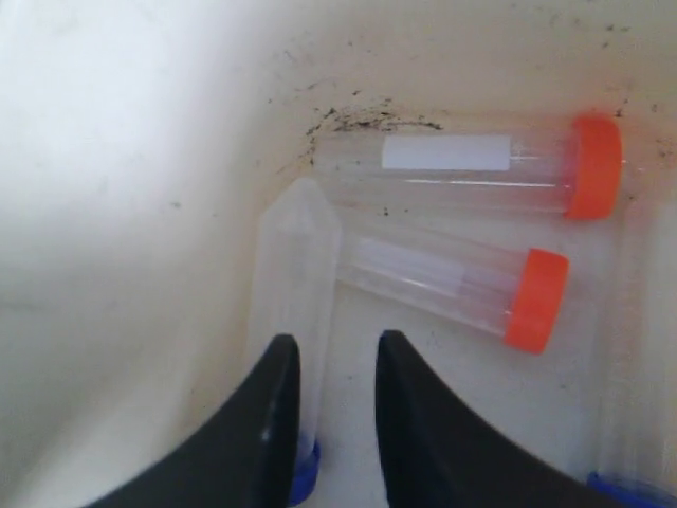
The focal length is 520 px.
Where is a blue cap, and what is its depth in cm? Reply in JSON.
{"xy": [307, 471], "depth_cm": 19.7}
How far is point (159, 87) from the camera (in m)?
0.125
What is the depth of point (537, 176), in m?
0.198
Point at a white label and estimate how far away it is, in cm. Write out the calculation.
Pixel: (405, 152)
Opposite edges: (382, 153), (510, 153)
Span in pixels = 510 - 382 = 128 px
True span ≈ 4.8 cm
Distance = focal length × true span / span in pixels = 520 × 4.8 / 128 = 19.5 cm
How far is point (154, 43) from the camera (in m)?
0.119
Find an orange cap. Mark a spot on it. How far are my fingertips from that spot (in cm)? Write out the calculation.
Where the fingertips would meet: pixel (334, 370), depth ≈ 12.0 cm
Orange cap: pixel (546, 269), depth ≈ 17.7 cm
Ahead = object depth - fingertip depth = 17.7 - 12.0 = 5.7 cm
Right of the fingertips ≈ 7.1 cm
Down from the fingertips ≈ -1.9 cm
Straight-line distance = √(ahead² + right² + down²) = √(5.7² + 7.1² + (-1.9)²) = 9.3 cm
